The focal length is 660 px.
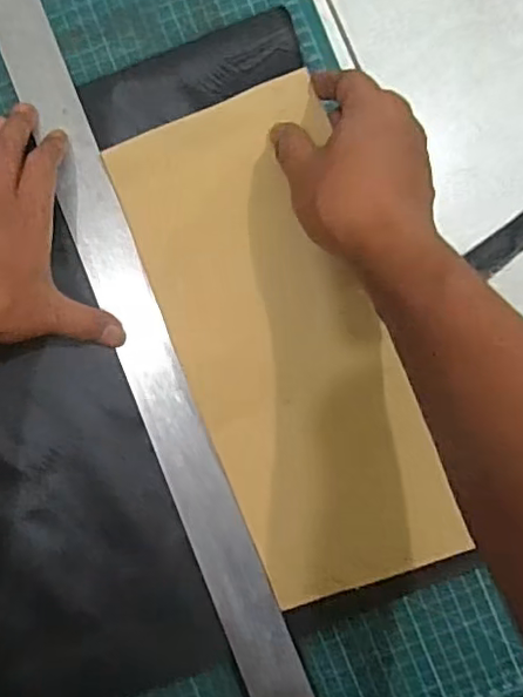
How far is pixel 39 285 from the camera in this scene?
36.6 centimetres

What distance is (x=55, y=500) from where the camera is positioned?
1.377 ft

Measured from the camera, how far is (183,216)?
426 millimetres

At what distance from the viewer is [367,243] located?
33.2 centimetres

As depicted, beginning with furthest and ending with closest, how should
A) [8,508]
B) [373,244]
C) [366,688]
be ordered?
[366,688] → [8,508] → [373,244]

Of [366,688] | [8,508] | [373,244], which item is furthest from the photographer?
[366,688]

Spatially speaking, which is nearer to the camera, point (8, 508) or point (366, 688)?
point (8, 508)

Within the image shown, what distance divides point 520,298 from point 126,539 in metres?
0.30

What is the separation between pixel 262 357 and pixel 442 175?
174 mm

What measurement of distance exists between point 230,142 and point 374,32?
0.425 feet

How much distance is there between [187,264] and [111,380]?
0.297 feet

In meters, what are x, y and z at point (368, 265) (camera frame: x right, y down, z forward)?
(0.048, -0.040, 0.332)

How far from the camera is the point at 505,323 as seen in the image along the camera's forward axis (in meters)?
0.30

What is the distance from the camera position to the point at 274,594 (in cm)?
44.1

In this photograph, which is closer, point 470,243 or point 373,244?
point 373,244

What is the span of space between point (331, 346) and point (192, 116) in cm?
17.2

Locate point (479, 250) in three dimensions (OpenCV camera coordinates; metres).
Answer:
(0.138, -0.066, 0.472)

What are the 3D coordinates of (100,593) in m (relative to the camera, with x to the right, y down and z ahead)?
(-0.106, 0.158, 0.422)

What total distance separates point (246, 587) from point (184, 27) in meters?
0.37

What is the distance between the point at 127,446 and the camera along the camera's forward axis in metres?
0.43

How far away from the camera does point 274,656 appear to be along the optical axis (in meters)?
0.44

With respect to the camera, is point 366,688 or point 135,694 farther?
point 366,688

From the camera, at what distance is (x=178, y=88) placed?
1.397ft
